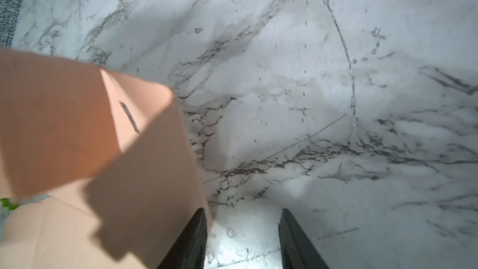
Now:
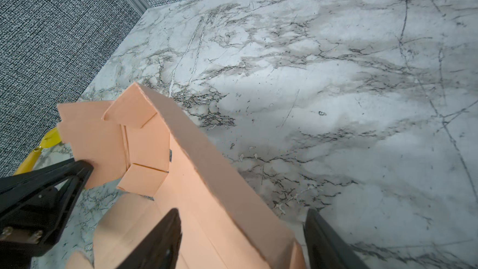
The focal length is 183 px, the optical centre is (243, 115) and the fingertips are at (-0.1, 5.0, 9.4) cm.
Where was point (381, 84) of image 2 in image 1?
out of view
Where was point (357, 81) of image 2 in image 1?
out of view
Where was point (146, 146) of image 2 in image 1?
out of view
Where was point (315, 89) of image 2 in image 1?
[190, 2]
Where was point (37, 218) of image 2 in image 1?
out of view
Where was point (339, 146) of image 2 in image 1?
[217, 62]
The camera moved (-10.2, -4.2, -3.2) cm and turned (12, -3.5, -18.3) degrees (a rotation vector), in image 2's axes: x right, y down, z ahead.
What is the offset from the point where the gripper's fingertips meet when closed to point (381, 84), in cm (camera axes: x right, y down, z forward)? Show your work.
Match in image 1: out of view, so can't triangulate
Estimated depth ≈ 19.9 cm
Right of the camera ≈ 15.1 cm
Down from the camera ≈ -3.1 cm
From the fingertips = (right, down, depth) - fingertips = (15.1, -3.1, 19.9) - (-0.1, 5.0, 9.4) = (15.2, -8.1, 10.5) cm
Between the fingers? no
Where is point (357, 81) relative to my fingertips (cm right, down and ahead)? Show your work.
Match in image 1: out of view, so can't triangulate
Estimated depth ≈ 21.2 cm
Right of the camera ≈ 13.2 cm
Down from the camera ≈ -3.7 cm
From the fingertips = (right, down, depth) - fingertips = (13.2, -3.7, 21.2) - (-0.1, 5.0, 9.4) = (13.3, -8.7, 11.8) cm
Between the fingers? no
